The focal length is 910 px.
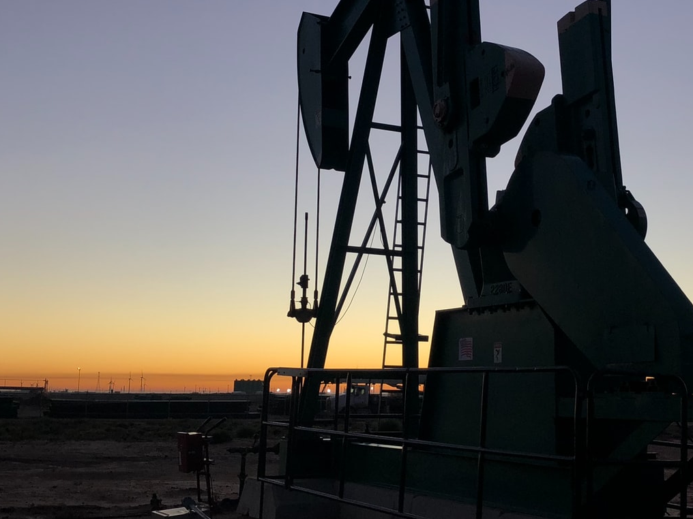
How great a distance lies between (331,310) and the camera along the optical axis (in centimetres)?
1085

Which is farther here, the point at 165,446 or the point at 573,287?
the point at 165,446

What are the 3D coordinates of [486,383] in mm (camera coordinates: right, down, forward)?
(944, 834, 6086)

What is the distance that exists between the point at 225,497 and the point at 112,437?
21717mm

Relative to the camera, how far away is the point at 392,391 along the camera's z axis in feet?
33.6

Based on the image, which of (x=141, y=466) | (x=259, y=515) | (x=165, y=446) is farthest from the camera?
(x=165, y=446)

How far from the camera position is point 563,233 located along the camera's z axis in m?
6.42

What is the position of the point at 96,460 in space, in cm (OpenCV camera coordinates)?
(-610, 496, 2341)

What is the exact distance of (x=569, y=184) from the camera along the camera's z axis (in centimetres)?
638

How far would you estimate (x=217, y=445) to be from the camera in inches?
1218

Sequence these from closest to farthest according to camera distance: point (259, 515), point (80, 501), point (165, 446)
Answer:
point (259, 515), point (80, 501), point (165, 446)

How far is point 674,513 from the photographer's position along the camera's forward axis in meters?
7.88

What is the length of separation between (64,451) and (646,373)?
2409 cm

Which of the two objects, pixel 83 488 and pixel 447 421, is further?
pixel 83 488

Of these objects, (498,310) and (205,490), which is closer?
(498,310)

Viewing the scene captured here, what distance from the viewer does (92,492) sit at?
1575 centimetres

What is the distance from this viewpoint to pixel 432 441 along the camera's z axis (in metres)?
7.85

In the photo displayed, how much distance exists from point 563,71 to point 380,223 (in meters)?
3.78

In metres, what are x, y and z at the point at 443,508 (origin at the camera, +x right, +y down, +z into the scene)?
(0.82, 2.07, 7.63)

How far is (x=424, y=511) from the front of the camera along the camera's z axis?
7916 millimetres

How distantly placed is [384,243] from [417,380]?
6.28 ft

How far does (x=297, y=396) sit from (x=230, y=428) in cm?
2933

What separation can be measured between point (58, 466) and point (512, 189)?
1690 centimetres
